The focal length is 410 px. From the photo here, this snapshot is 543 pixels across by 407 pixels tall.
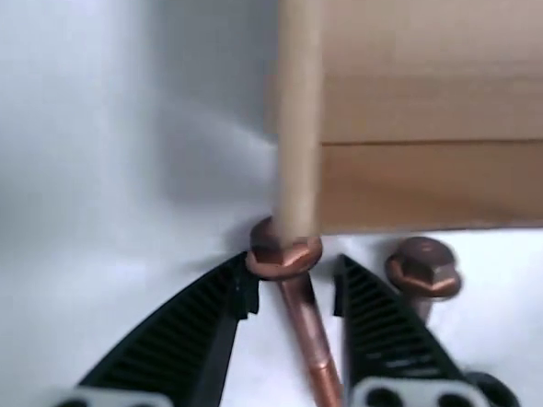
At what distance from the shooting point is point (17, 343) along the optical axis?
13.8 centimetres

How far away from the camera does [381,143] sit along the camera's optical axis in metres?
0.11

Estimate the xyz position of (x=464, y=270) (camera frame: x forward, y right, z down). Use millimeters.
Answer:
(128, 60, 21)

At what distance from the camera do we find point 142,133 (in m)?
0.11

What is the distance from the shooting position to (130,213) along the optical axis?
12.2cm

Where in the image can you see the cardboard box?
[444, 106]

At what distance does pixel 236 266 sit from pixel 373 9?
0.08 meters

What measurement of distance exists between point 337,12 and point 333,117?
2.6cm

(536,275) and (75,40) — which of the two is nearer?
(75,40)

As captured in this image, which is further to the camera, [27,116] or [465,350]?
[465,350]

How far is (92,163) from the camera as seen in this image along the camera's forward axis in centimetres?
11.6

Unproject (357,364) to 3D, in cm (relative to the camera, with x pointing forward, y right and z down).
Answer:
(8.5, 1.8, 3.3)

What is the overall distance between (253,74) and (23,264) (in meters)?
0.09

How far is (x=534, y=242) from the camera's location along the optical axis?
125 mm

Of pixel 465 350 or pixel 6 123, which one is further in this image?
pixel 465 350

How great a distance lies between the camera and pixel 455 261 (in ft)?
0.38

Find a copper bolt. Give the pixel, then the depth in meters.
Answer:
(300, 326), 0.124 meters

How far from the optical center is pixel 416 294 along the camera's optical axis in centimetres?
11.7

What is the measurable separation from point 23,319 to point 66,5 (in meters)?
0.10
